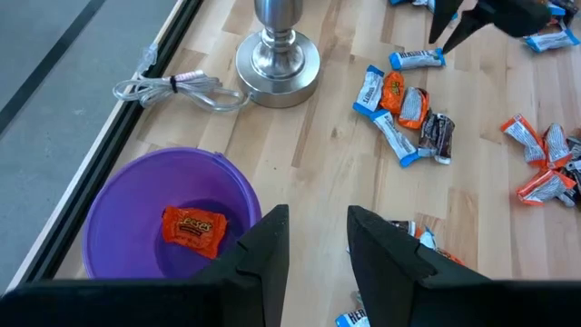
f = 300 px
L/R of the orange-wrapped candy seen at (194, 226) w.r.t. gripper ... left
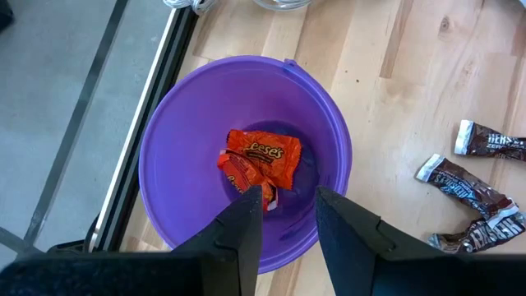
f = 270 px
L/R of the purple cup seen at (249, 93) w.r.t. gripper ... left
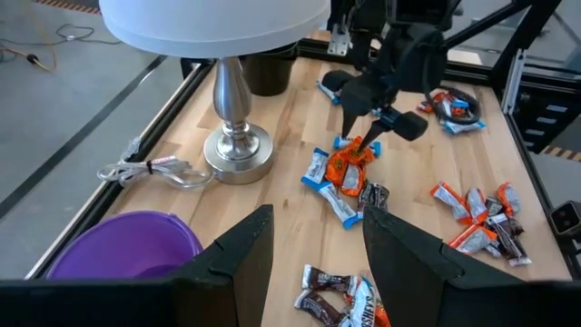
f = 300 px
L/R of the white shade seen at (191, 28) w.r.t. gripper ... left
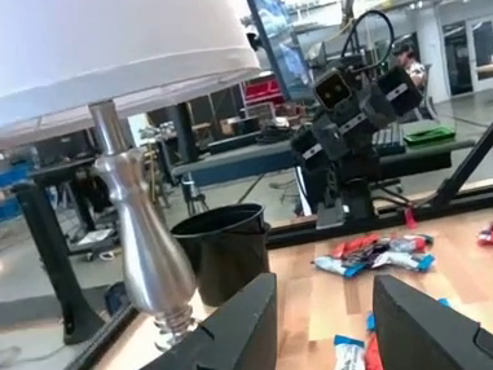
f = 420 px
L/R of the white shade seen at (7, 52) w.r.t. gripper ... left
